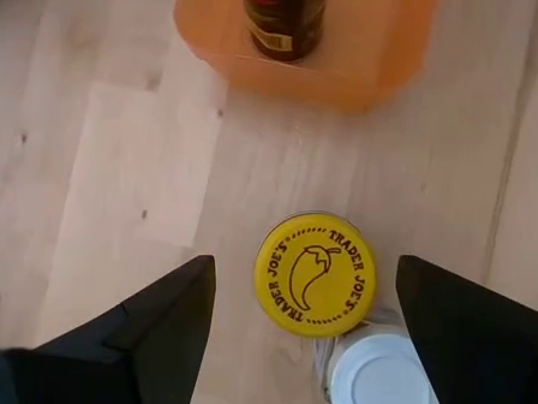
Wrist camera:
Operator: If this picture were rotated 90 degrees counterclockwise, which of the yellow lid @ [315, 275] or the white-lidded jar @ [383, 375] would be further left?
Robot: the yellow lid
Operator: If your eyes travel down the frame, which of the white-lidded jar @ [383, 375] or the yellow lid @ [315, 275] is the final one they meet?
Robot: the white-lidded jar
